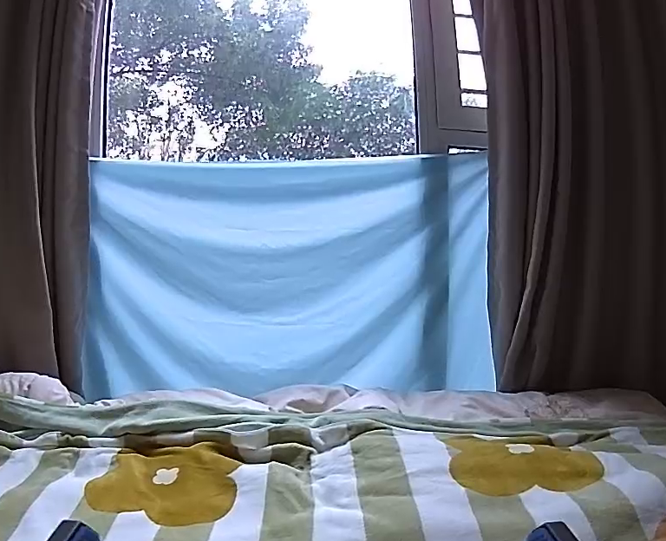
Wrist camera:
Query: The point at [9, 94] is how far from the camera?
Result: about 1.088 m
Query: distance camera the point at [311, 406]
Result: about 1.083 m
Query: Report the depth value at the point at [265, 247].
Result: about 1.371 m
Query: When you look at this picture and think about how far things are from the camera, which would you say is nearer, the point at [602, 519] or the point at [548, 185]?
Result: the point at [602, 519]
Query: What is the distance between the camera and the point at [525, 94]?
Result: about 1.191 m
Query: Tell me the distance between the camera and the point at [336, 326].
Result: about 1.384 m
